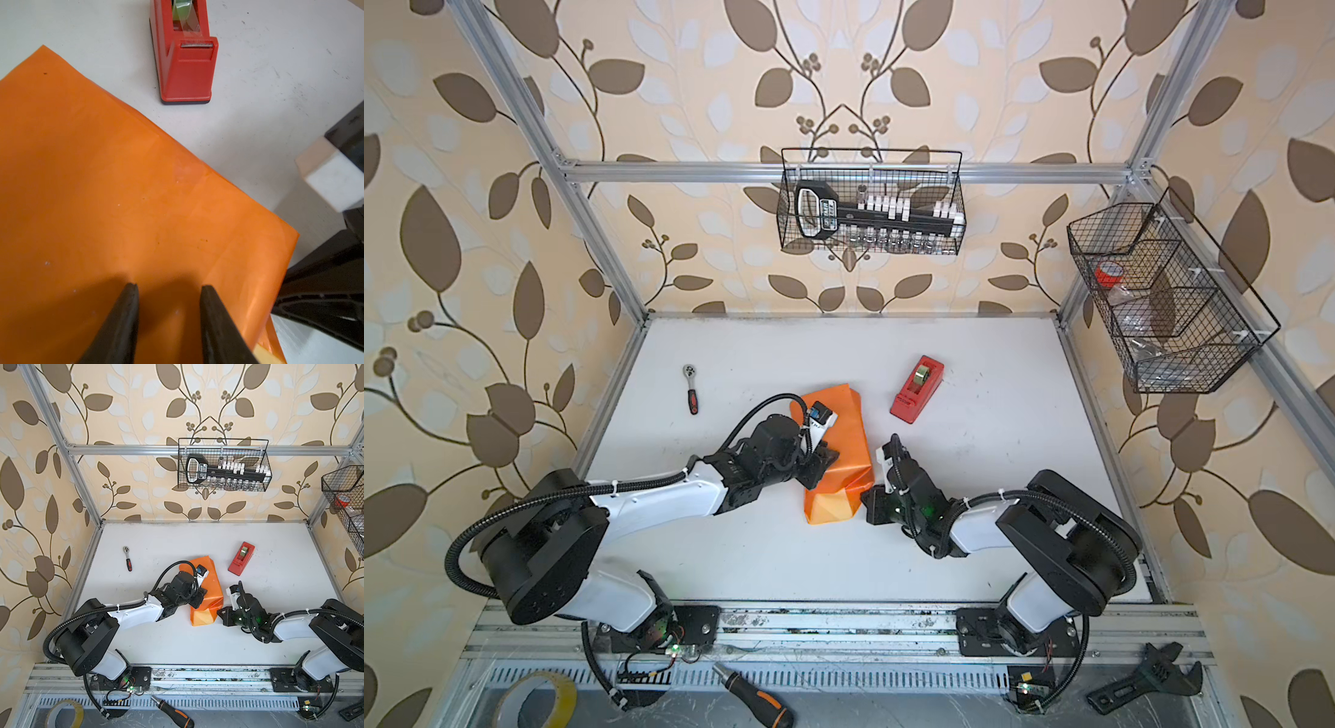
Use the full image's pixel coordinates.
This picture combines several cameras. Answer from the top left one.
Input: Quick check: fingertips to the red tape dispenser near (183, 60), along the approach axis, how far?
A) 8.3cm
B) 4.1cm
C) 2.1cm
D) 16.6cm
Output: D) 16.6cm
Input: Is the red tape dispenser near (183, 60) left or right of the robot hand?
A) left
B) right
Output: B) right
